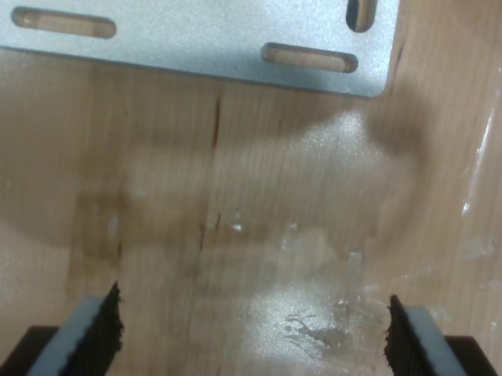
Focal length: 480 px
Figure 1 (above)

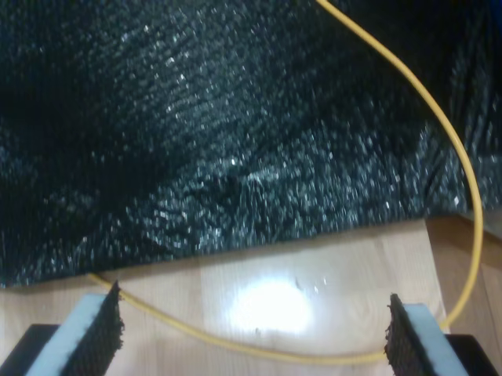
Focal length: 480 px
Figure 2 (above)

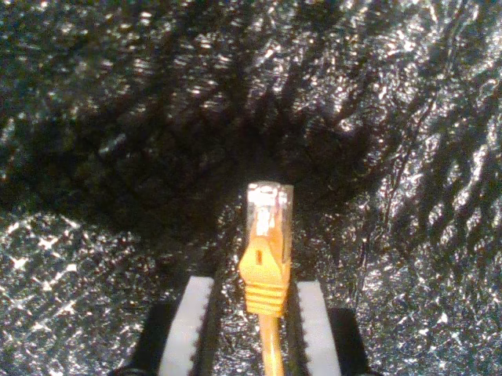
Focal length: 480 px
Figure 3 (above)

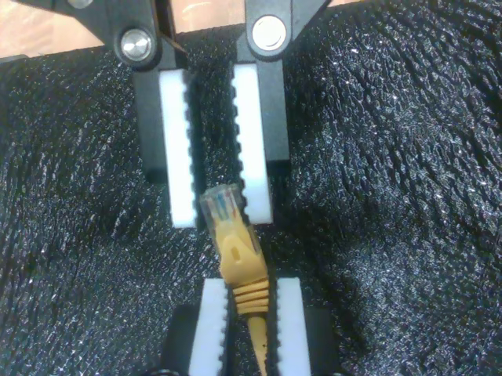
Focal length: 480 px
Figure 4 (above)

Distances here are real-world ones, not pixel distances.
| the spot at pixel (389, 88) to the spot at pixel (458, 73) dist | 5.8 cm. |
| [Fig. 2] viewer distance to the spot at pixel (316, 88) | 41.1 cm. |
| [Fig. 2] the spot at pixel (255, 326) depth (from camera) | 43.3 cm. |
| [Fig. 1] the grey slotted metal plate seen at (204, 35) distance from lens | 14.9 cm. |
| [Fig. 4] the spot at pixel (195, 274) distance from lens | 39.5 cm. |
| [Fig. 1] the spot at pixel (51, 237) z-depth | 16.1 cm. |
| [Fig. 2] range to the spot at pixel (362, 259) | 45.2 cm. |
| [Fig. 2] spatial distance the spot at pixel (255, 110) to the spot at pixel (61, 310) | 24.8 cm. |
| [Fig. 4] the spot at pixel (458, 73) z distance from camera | 40.2 cm. |
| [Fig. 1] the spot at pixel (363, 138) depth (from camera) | 16.2 cm. |
